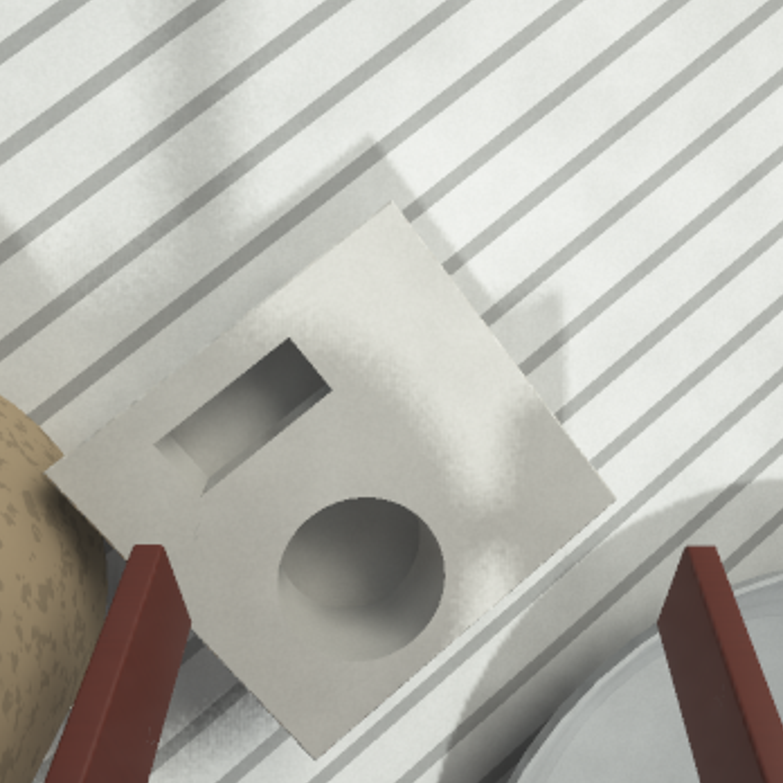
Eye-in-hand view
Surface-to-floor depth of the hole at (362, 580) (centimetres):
2.6 cm
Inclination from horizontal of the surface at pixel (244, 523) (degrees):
0°
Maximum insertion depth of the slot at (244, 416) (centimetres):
1.6 cm
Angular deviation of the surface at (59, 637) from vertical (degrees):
1°
